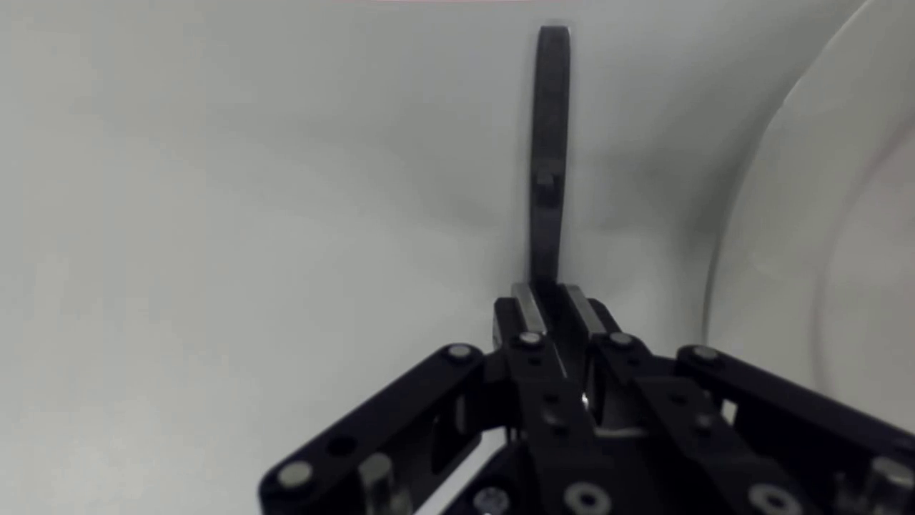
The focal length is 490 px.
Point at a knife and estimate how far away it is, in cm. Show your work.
Position in the image: (550, 129)
Endpoints: (530, 155), (566, 157)
Size in the image = √((566 − 530)² + (157 − 155)²) = 36 px
Real size ≈ 1.2 cm
Distance = focal length × real size ÷ size in the image = 490 × 1.2 ÷ 36 = 16.3 cm
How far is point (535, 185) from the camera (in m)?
0.162
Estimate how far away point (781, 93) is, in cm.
15.7
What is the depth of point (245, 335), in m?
0.177
